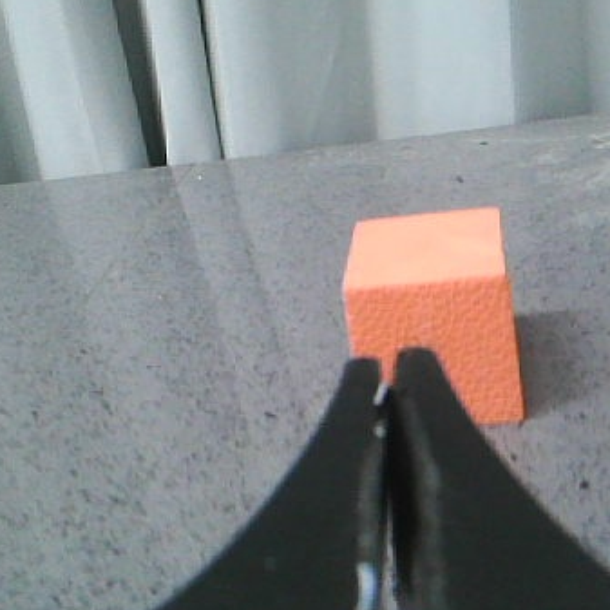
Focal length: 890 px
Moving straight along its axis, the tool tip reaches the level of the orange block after 7.0 in.
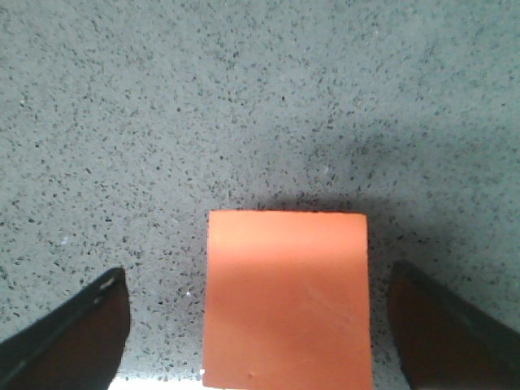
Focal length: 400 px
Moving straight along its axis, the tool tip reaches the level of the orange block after 0.7 in.
